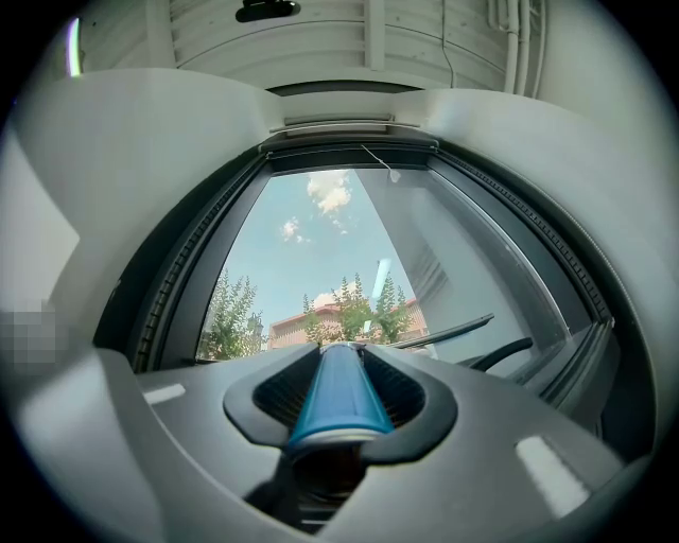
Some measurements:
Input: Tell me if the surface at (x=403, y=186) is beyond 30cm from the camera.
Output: Yep
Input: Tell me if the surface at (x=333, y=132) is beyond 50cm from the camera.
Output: Yep
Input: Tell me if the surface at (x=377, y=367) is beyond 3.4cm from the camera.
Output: Yep
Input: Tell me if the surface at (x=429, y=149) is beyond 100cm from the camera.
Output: Nope
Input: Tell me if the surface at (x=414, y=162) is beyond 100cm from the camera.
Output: Nope
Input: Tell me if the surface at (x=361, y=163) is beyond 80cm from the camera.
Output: Nope
